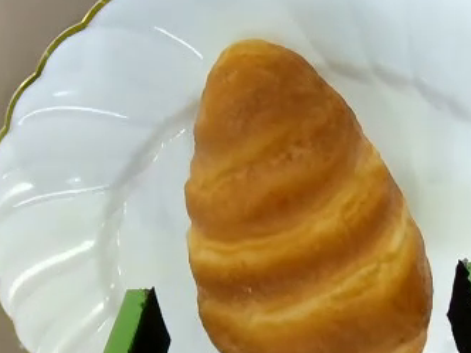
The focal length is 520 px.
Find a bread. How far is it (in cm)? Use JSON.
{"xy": [302, 234], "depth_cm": 12.3}
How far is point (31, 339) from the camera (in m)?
0.170
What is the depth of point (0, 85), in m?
0.145
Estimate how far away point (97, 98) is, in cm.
13.7
